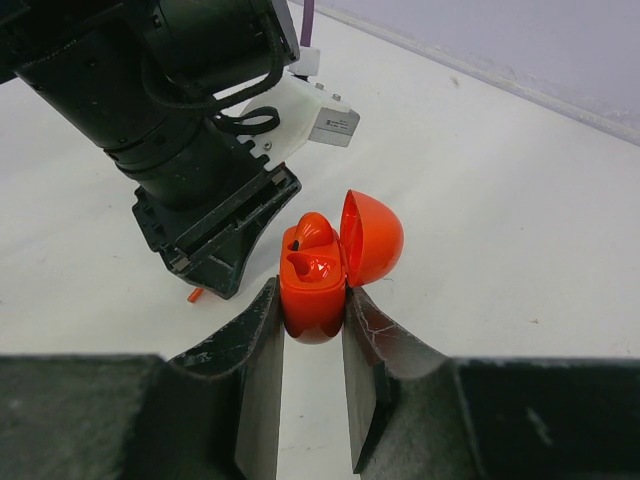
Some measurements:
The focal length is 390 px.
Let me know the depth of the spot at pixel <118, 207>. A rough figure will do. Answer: 389 mm
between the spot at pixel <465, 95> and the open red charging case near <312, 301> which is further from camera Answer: the spot at pixel <465, 95>
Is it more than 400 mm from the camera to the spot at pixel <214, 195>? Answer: no
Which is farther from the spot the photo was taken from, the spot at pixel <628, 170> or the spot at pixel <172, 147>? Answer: the spot at pixel <628, 170>
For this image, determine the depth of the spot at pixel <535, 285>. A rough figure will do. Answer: 346 mm
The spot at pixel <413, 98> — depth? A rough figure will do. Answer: 545 mm
